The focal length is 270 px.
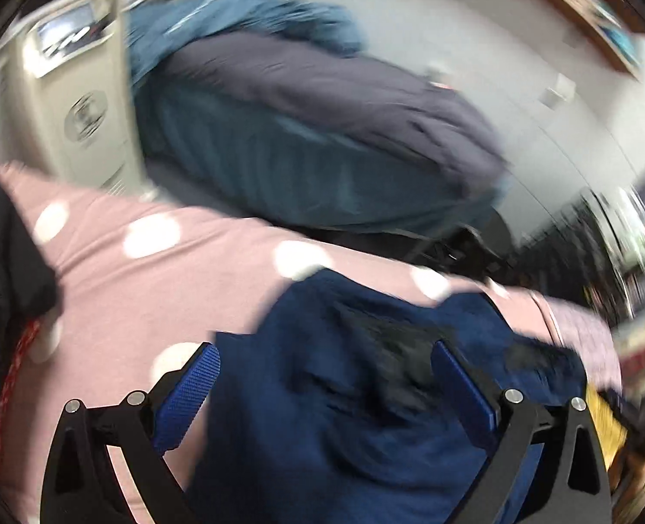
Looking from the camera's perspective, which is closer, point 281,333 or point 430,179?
point 281,333

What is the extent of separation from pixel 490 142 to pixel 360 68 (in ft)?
1.814

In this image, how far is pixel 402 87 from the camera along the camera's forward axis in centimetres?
73.6

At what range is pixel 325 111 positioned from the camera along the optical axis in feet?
2.075

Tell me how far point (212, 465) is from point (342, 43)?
1337 mm

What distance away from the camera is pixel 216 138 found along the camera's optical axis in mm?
901

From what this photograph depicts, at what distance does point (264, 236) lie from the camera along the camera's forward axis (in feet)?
1.095

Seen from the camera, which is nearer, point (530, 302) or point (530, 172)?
point (530, 302)

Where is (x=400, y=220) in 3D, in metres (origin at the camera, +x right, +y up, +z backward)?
(0.246, 0.130, -0.803)

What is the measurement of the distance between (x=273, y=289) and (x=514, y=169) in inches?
54.74

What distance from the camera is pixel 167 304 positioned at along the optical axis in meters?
0.243

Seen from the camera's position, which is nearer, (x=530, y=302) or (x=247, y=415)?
(x=247, y=415)

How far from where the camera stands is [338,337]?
0.238 m

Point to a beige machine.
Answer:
(80, 104)

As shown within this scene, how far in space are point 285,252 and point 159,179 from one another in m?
1.192

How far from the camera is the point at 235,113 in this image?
2.542 feet

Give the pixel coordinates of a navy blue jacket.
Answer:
[348, 415]

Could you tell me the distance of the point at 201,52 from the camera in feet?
2.221

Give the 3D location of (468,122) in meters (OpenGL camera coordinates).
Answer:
(0.425, 0.411, -0.605)
